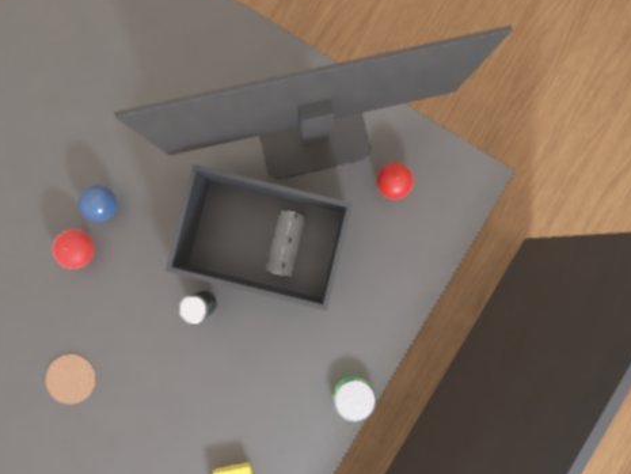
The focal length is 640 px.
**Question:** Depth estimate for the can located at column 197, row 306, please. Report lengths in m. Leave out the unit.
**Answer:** 1.19

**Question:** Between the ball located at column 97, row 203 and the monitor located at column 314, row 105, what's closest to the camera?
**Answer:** monitor

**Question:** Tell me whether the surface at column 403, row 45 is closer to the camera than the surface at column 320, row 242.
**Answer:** no

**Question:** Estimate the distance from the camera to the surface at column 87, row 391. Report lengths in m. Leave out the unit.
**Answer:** 1.31

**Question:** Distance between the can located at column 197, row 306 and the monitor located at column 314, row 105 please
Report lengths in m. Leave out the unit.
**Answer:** 0.43

